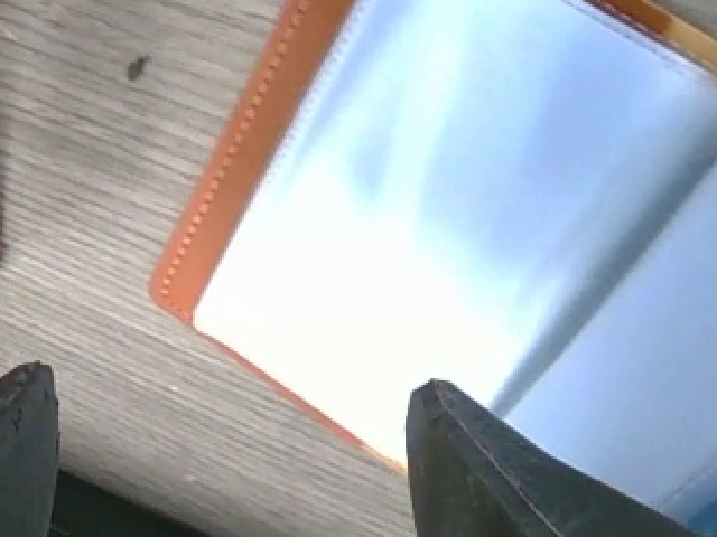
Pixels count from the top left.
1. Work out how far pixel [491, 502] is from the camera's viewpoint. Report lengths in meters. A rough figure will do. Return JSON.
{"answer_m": 0.10}
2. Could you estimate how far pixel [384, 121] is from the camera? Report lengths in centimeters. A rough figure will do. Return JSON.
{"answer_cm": 18}
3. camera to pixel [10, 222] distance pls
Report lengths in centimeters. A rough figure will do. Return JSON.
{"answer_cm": 22}
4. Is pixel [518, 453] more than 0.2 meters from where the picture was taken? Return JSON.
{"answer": false}
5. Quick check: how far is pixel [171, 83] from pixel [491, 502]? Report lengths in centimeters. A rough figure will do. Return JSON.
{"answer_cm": 12}
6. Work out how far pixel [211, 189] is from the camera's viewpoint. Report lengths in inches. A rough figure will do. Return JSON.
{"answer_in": 8}
